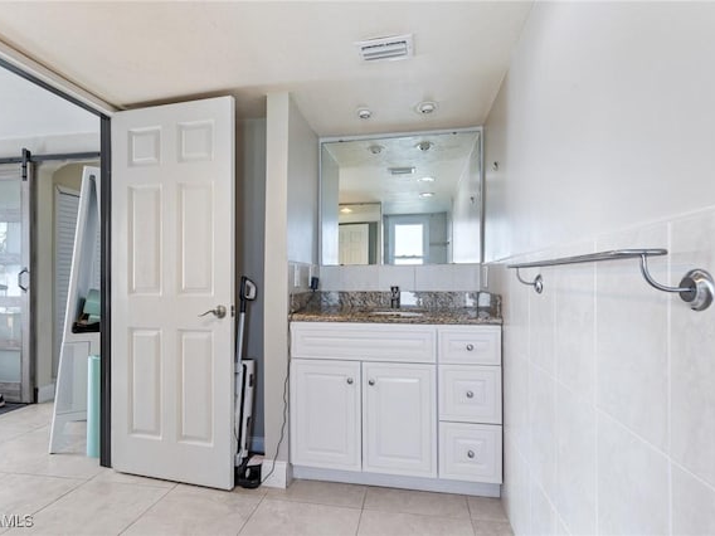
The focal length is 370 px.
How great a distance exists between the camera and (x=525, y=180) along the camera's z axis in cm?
157

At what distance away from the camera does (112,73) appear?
1946 millimetres

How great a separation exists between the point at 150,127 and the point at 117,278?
95 cm

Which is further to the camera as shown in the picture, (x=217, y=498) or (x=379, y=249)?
(x=379, y=249)

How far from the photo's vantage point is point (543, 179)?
1354 mm

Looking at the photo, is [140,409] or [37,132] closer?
[140,409]

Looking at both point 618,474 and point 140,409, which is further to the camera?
point 140,409

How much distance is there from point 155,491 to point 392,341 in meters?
1.57

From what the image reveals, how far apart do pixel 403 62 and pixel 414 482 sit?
89.2 inches

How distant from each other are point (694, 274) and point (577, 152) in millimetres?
566

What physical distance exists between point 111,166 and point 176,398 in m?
1.50

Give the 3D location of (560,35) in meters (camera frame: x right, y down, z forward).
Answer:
(0.66, -0.75, 1.20)

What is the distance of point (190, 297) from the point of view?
2130mm

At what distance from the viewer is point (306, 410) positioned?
210 cm

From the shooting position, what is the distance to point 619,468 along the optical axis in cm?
87

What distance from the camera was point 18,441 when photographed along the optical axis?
2.61 meters

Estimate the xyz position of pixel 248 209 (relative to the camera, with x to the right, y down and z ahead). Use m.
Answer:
(-0.77, -0.41, 2.55)

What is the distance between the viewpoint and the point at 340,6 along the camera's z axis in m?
1.47

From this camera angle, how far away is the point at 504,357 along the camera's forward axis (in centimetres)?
194

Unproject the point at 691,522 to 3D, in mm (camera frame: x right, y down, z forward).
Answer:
(580, 443, 652)

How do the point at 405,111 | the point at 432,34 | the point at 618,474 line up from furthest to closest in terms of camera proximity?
the point at 405,111
the point at 432,34
the point at 618,474

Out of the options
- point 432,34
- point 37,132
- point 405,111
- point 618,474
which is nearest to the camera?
point 618,474

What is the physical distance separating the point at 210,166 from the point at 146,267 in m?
0.74
